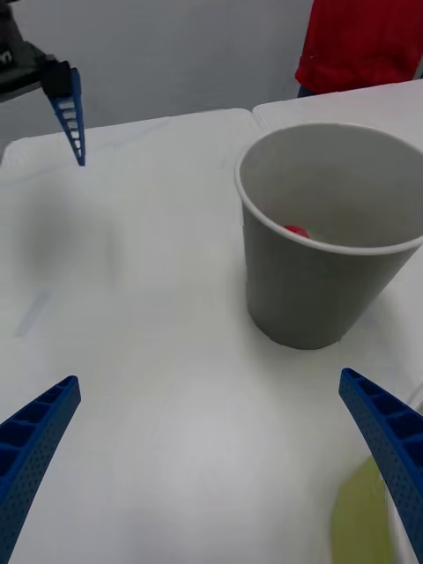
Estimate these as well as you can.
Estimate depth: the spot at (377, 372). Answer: about 45.2 centimeters
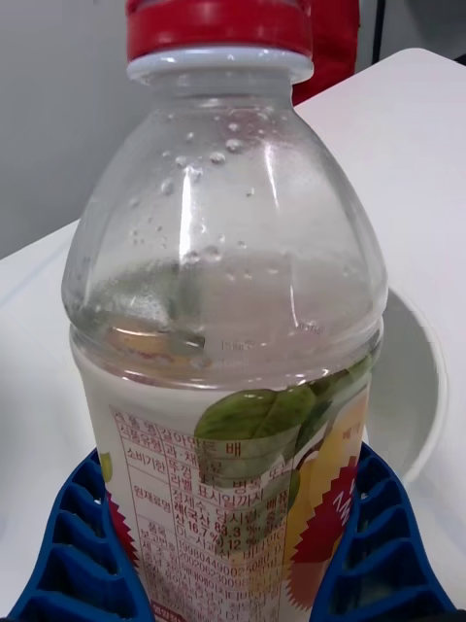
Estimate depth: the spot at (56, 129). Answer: about 129.1 centimeters
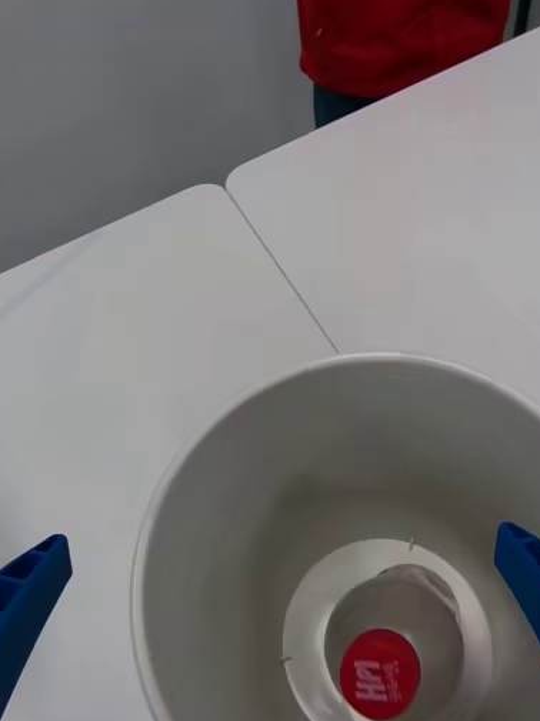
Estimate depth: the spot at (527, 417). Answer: about 25.2 centimeters
